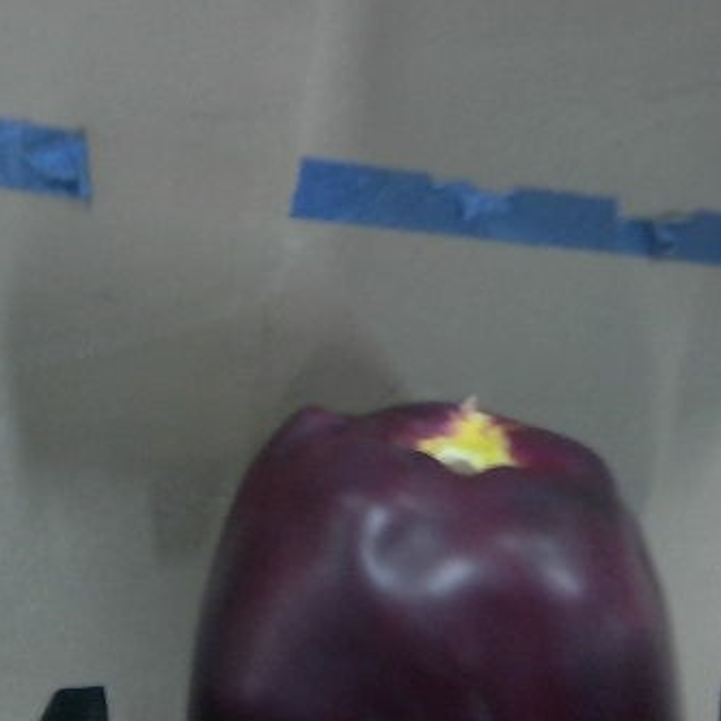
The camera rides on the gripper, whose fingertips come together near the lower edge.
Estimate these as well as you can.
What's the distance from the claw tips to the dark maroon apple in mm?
9 millimetres.
